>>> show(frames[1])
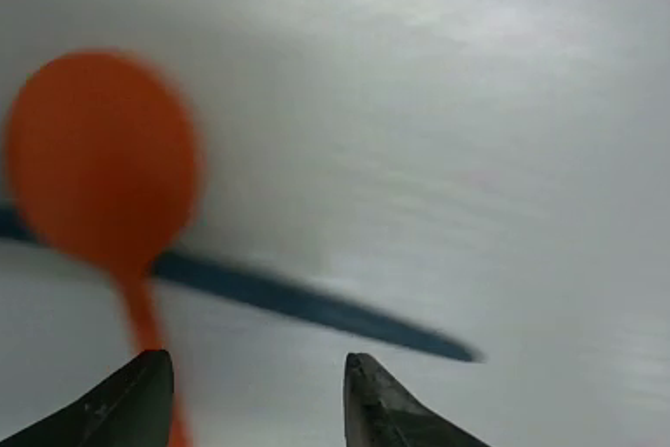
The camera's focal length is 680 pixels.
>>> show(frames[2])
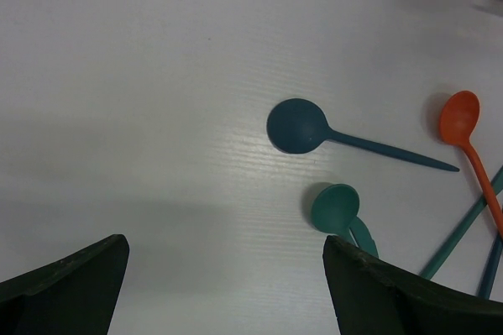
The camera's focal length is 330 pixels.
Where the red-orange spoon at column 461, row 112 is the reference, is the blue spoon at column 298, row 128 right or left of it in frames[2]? Left.
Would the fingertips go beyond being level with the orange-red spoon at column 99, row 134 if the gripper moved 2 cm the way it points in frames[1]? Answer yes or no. No.
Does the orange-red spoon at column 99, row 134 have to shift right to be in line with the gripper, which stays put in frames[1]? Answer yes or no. Yes.
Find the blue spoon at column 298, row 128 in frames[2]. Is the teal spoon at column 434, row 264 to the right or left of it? Right.
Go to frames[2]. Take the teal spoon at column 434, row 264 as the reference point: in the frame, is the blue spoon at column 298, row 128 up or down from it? Up.
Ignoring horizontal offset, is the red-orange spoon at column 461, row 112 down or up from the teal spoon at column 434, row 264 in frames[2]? Up.
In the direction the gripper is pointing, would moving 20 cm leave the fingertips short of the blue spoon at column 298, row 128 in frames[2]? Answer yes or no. No.
